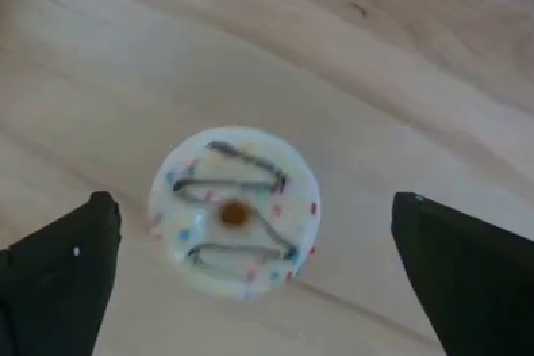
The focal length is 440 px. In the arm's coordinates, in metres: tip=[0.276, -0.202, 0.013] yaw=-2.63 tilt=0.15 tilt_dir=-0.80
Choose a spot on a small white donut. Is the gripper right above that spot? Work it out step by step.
Small white donut: at (235, 213)
Where the gripper would land: (257, 201)
Offset right in the image ≈ -0.006 m
Offset up in the image ≈ -0.004 m
Image right, in the arm's axes = (cos(yaw), sin(yaw)) = (cos(-2.63), sin(-2.63)) = (-0.872, -0.490)
Image up, in the arm's axes = (-sin(yaw), cos(yaw)) = (0.490, -0.872)
Move = offset right * image right + offset up * image up = -0.006 * (-0.872, -0.490) + (-0.004) * (0.490, -0.872) = (0.003, 0.006) m
New position = tip + move = (0.276, -0.202) + (0.003, 0.006) = (0.279, -0.196) m
Length of the move = sqrt(0.003^2 + 0.006^2) = 0.007 m
Lined up (within 0.02 m)? 0.007 < 0.02, so yes
